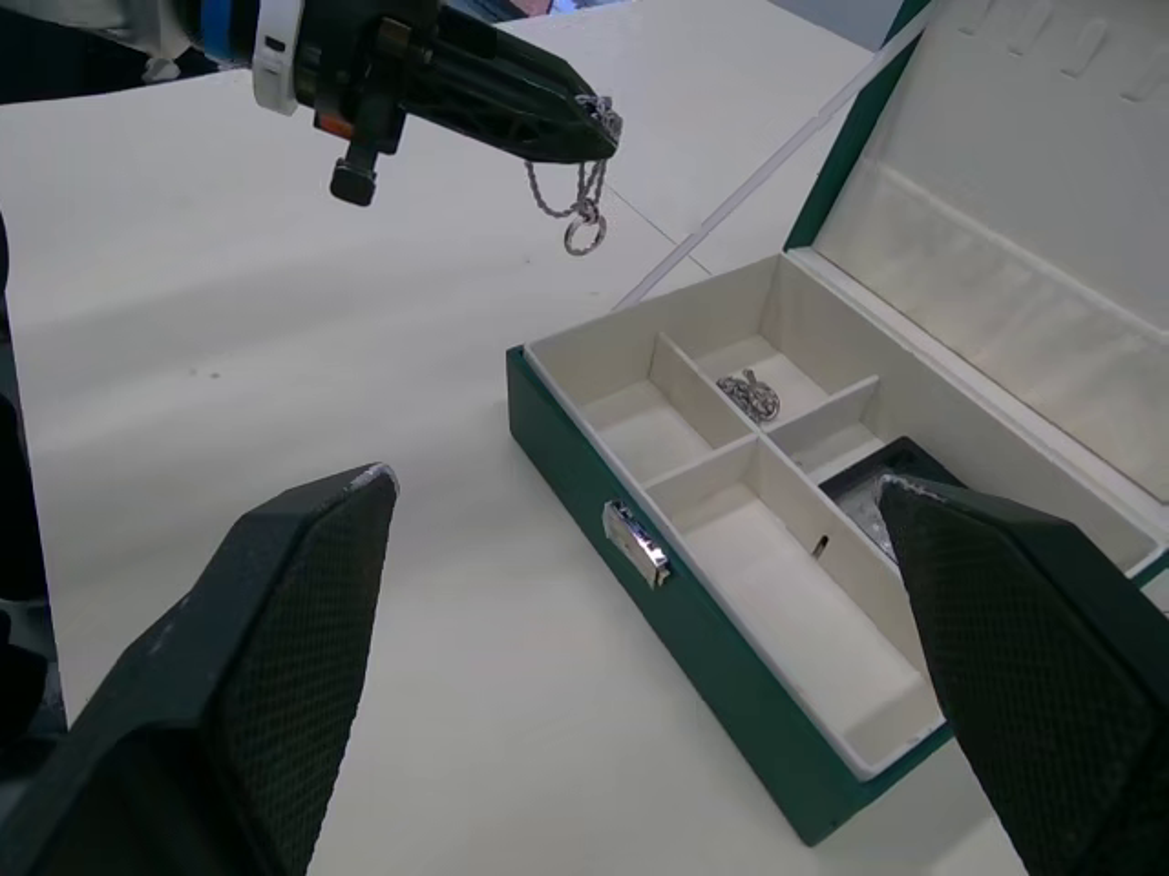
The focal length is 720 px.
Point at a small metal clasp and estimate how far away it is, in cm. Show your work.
Location: (627, 533)
Edge pixels: (604, 507), (665, 580)
Apparent size = sqrt((665 - 604)^2 + (580 - 507)^2) = 95 px
Physical size ≈ 3.6 cm
Depth = focal length * physical size / apparent size = 720 * 3.6 / 95 = 27.3 cm
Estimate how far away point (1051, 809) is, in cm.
6.8
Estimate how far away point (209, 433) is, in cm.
36.1
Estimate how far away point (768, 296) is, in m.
0.40
